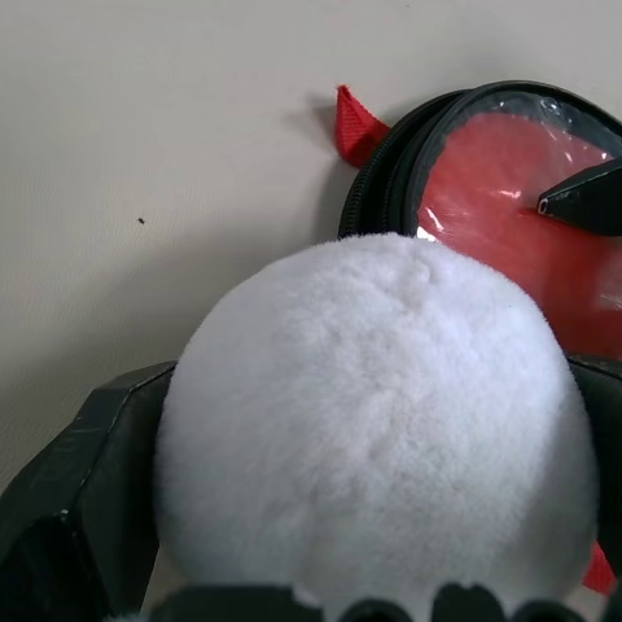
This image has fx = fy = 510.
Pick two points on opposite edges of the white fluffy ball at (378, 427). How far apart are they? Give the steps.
True size ≈ 6.6 cm
Opposite edges: (160, 427), (588, 427)
Apparent size = 588 - 160 = 428 px
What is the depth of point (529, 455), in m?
0.07
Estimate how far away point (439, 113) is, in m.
0.17
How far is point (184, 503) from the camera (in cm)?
7.2
